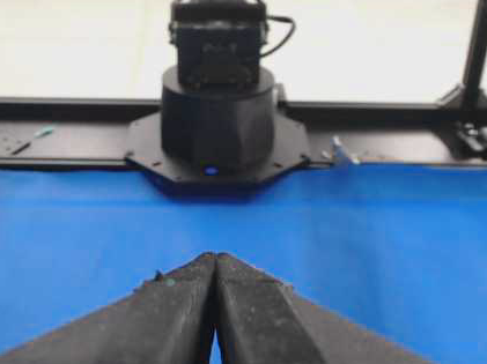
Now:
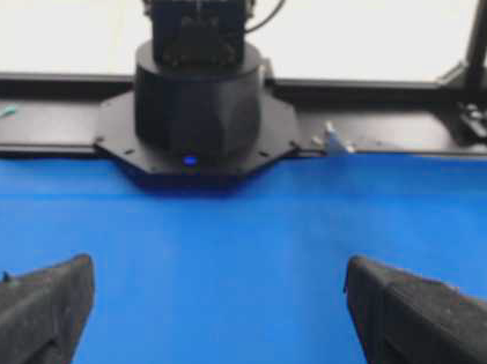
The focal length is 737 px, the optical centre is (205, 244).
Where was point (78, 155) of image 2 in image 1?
[110, 167]
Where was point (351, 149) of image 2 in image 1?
[356, 161]
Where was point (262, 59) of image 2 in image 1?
[275, 83]
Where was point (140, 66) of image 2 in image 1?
[167, 88]
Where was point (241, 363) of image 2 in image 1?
hidden
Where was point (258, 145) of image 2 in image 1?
[272, 157]
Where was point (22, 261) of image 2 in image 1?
[63, 257]
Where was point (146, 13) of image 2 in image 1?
[171, 41]
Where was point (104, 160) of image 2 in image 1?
[134, 171]
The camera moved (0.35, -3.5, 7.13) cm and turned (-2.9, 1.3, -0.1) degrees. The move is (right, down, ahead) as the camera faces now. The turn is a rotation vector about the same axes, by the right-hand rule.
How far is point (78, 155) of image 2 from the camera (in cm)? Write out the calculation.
In image 1: (110, 167)
Lens distortion: small
Corrected for the turn = (110, 167) rotated by (2.9, -1.3, 0.1) degrees = (92, 129)
Parallax in y = 129 - 155 = -26 px
Pixels from centre = 129 - 244 = -115 px
Depth = (focal length · move down - pixels from centre · move ahead) / parallax = (737 · (-3.5) - (-115) · 7.13) / (-26) = (-2579.5 - (-819.95)) / (-26) = -1759.55 / (-26) = 67.7 cm
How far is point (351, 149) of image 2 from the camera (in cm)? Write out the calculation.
In image 1: (356, 161)
Lens distortion: small
Corrected for the turn = (356, 161) rotated by (2.9, -1.3, 0.1) degrees = (340, 124)
Parallax in y = 124 - 149 = -25 px
Pixels from centre = 124 - 244 = -120 px
Depth = (focal length · move down - pixels from centre · move ahead) / parallax = (737 · (-3.5) - (-120) · 7.13) / (-25) = (-2579.5 - (-855.6)) / (-25) = -1723.9 / (-25) = 69.0 cm
